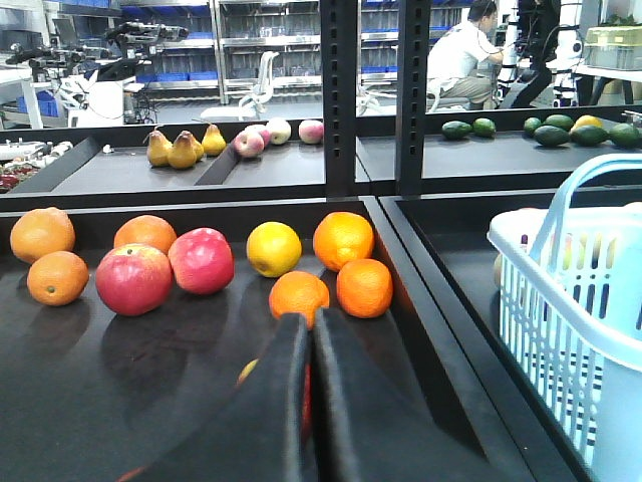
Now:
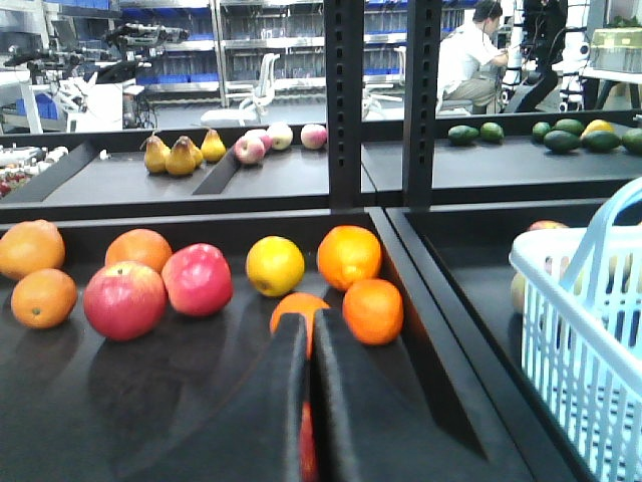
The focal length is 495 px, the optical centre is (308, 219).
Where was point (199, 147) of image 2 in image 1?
[200, 141]
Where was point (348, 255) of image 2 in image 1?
[342, 238]
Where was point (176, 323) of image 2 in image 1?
[181, 300]
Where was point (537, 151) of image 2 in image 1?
[527, 145]
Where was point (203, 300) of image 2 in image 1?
[206, 278]
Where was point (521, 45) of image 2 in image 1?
[515, 43]
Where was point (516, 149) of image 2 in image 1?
[507, 143]
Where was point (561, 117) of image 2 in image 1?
[551, 113]
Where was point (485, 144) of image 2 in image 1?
[477, 138]
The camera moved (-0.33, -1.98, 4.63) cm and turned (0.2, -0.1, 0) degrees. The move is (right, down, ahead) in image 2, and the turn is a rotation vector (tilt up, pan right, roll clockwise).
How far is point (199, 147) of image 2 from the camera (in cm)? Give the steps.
In image 1: (200, 141)
Lens distortion: small
With the camera's turn undone = (200, 141) rotated by (-0.2, 0.1, 0) degrees = (201, 143)
Parallax in y = 143 - 147 = -4 px, too small to triangulate
Depth by eye: about 153.9 cm
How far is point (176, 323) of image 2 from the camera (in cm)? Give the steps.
In image 1: (181, 300)
Lens distortion: small
With the camera's turn undone = (181, 300) rotated by (-0.2, 0.1, 0) degrees = (182, 302)
Parallax in y = 302 - 323 = -21 px
Pixels from centre = 302 - 219 = 83 px
Depth = (focal length * move down - pixels from centre * move ahead) / parallax = (495 * (-1.98) - 83 * 4.63) / (-21) = (-980.1 - 384.29) / (-21) = -1364.39 / (-21) = 65.0 cm
